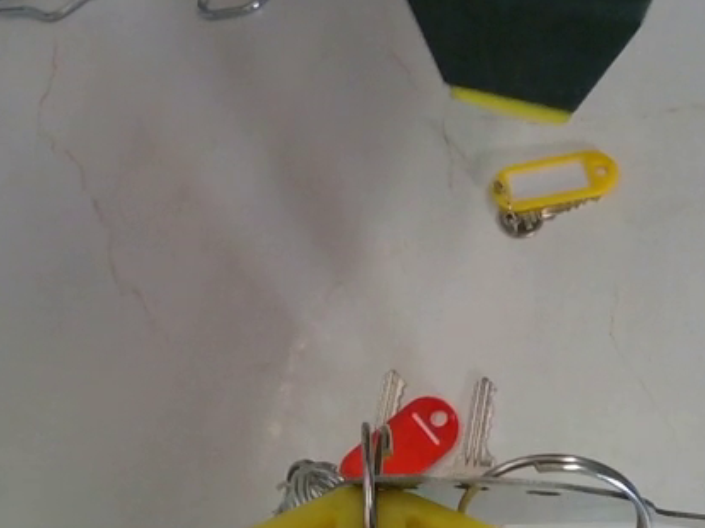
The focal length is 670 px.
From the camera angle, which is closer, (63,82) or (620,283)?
(620,283)

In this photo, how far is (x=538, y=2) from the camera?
0.490 feet

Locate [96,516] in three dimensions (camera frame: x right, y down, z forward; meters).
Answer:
(-0.102, 0.101, 0.265)

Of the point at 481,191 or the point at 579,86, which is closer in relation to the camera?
the point at 579,86

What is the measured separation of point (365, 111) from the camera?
1.024ft

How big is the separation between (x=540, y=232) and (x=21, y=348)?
0.241 m

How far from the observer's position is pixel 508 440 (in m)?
0.228

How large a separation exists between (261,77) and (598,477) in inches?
9.64

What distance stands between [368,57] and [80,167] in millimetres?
162

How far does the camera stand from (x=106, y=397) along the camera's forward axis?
0.945 feet

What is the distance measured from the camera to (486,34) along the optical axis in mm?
162

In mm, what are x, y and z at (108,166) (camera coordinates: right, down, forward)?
(-127, -51, 351)

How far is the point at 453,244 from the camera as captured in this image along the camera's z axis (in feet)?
0.878

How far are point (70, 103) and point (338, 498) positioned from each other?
14.07 inches

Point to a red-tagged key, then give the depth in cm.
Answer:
(397, 441), 23.6 cm

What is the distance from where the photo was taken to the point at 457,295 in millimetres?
257

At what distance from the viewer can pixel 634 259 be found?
241mm

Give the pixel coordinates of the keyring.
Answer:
[533,496]

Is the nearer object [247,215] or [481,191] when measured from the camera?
[481,191]
